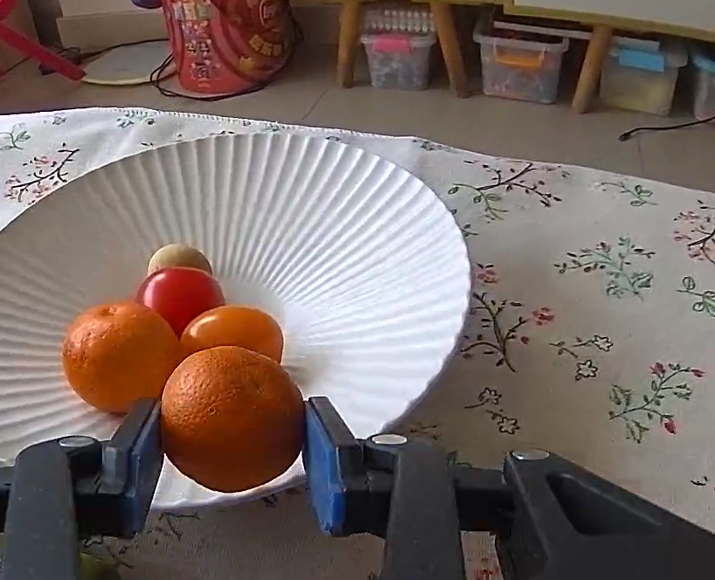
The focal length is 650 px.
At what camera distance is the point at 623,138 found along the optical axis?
3.369 ft

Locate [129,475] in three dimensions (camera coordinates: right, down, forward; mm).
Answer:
(-34, 29, 93)

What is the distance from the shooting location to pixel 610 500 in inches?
3.18

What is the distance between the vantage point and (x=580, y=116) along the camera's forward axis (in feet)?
3.538

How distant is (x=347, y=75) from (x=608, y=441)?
1.061 m

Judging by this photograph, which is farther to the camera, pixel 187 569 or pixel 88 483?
pixel 187 569

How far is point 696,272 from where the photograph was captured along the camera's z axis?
0.297 metres

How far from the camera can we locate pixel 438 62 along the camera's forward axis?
1.173m

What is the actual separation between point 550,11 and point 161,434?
40.46 inches

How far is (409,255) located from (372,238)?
24 mm

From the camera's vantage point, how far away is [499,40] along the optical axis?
1.058 metres

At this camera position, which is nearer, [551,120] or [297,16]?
[551,120]

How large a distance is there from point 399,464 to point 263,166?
0.239 metres

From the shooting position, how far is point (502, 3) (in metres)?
0.977

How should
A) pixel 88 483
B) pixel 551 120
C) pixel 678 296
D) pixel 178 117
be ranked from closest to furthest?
pixel 88 483 < pixel 678 296 < pixel 178 117 < pixel 551 120

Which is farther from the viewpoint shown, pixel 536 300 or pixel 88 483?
pixel 536 300

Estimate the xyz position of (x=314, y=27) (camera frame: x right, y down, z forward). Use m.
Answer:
(-0.074, -0.530, 1.245)

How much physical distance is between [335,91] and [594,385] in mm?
1032

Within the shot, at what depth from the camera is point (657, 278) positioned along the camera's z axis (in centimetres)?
29.5

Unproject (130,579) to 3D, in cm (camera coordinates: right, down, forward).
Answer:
(-7.0, 9.6, 18.8)

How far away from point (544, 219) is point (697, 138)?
89.4 centimetres

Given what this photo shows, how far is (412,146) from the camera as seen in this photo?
1.244 ft

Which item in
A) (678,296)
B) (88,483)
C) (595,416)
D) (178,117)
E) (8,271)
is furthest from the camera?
(178,117)
